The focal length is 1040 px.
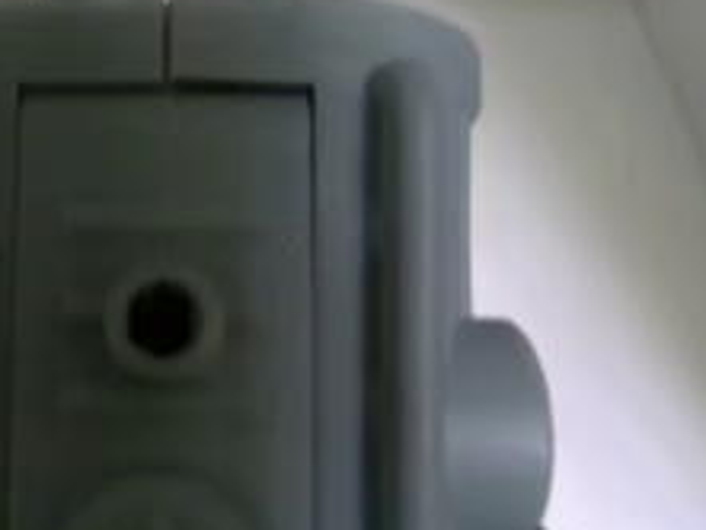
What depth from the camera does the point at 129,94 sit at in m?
0.067

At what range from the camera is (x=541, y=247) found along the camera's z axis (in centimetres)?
18.3

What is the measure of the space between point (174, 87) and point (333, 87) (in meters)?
0.010

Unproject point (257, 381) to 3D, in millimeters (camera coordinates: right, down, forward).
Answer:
(-6, 7, 65)

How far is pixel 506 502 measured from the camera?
0.072 m

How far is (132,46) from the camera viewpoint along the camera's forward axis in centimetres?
6.7

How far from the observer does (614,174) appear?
193 millimetres

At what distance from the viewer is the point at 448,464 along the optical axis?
7.0cm

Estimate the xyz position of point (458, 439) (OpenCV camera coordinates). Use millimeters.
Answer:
(6, 11, 70)

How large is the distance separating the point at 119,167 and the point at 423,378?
0.92 inches

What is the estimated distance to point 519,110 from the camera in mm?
198

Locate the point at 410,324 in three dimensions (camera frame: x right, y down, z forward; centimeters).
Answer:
(0.3, 0.4, 6.8)

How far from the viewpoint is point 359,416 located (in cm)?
6.7

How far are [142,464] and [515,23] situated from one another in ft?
0.533

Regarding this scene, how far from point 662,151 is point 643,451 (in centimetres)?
5.8

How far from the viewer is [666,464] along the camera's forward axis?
0.541 ft

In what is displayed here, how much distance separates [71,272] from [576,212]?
0.135 metres
